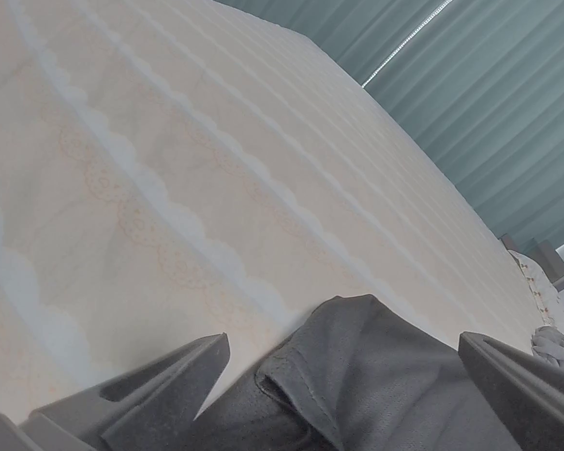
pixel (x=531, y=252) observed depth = 116.6 cm
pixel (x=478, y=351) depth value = 6.4 cm
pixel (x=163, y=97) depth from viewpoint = 17.6 cm
